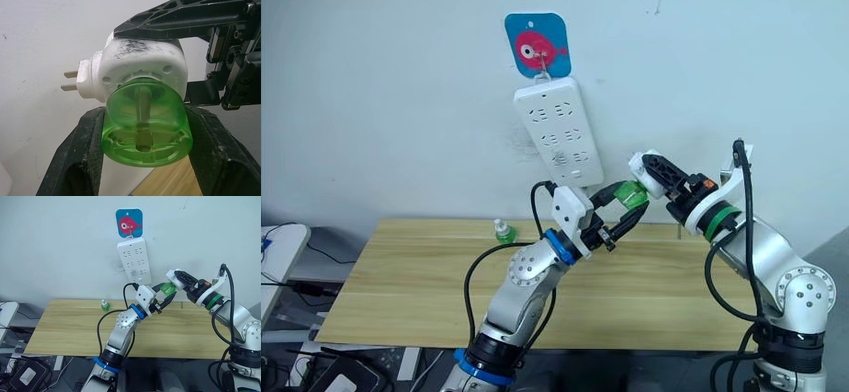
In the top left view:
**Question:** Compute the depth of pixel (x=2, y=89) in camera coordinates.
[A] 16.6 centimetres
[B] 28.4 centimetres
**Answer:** [A]

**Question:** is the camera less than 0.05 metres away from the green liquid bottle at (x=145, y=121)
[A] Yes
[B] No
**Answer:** [B]

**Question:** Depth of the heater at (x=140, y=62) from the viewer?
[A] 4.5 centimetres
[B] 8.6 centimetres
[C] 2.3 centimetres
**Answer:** [B]

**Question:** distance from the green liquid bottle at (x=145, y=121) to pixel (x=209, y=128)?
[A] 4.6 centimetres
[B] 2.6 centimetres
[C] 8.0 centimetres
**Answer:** [B]

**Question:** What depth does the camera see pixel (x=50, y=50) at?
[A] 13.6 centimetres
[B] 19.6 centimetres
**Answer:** [B]

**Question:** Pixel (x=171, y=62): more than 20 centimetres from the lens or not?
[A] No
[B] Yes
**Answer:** [A]

